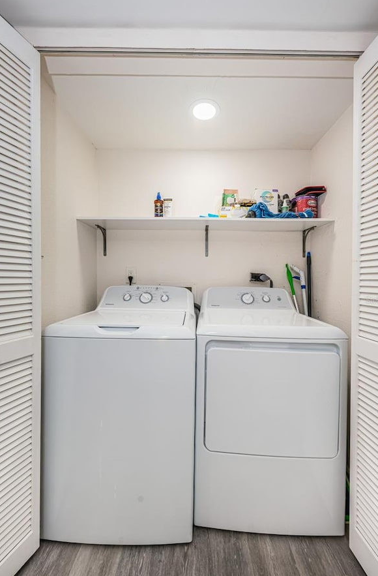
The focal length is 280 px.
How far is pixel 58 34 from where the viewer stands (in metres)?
1.27

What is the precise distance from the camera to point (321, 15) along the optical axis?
3.83 ft

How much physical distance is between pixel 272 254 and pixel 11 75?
5.61 ft

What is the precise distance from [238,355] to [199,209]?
123 centimetres

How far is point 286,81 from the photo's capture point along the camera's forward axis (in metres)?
1.45

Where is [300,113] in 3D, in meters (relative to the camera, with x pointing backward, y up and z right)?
(-1.70, 1.02, 0.66)

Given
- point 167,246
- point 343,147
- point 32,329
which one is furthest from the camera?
point 167,246

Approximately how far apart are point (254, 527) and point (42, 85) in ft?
7.97

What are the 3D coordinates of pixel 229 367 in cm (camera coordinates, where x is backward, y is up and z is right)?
(-132, -37, 19)

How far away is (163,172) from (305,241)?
3.85 ft

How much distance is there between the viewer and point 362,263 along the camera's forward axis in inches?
47.4

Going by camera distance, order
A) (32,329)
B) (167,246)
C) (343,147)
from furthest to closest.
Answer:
(167,246) > (343,147) > (32,329)

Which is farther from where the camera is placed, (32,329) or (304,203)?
(304,203)

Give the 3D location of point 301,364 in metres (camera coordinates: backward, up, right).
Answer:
(-1.29, -0.35, 0.52)

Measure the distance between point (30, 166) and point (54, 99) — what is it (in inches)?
25.7

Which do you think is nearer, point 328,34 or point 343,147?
point 328,34

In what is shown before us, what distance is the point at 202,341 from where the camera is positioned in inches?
52.7

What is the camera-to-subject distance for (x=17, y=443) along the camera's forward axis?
1155mm

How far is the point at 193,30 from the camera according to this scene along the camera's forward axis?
1249mm

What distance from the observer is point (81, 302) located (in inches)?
75.2

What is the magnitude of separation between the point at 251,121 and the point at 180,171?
23.5 inches

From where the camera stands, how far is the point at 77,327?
1.32m

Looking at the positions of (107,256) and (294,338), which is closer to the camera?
(294,338)
